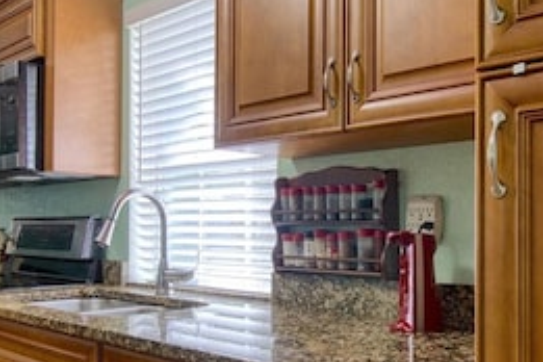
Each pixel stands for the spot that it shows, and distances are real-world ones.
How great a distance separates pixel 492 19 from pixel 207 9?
1626 mm

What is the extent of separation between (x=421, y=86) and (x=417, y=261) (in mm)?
392

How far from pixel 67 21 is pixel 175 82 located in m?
0.53

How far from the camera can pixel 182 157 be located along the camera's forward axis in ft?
8.09

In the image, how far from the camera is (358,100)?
1.43 m

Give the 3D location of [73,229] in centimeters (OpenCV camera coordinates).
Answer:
(-87, 22, 275)

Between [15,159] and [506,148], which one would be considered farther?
[15,159]

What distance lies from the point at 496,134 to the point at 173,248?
1.78 m

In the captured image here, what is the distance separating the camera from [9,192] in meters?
3.53

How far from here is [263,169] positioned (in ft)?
6.97

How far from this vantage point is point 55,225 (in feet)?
9.42

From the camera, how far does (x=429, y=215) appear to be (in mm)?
1618

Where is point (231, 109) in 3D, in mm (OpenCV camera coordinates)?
(-109, -191, 1730)

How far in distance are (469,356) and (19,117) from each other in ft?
6.73

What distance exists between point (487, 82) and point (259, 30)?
33.9 inches

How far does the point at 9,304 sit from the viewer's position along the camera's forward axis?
1962 millimetres

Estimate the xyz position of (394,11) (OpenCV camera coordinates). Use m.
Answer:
(0.26, -0.36, 1.38)

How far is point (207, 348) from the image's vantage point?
4.11 feet

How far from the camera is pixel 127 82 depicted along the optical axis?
2761 mm

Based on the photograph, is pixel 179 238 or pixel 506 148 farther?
pixel 179 238

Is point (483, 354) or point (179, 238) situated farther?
point (179, 238)
